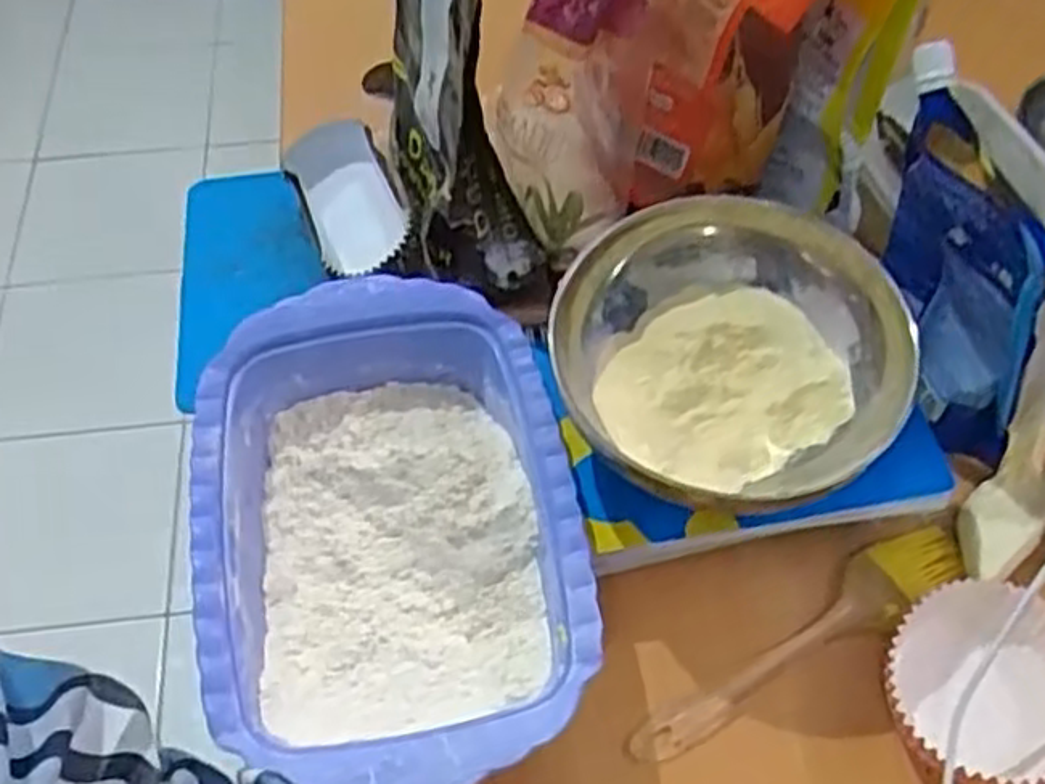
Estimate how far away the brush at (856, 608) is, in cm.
51.3
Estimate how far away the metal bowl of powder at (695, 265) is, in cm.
51.2
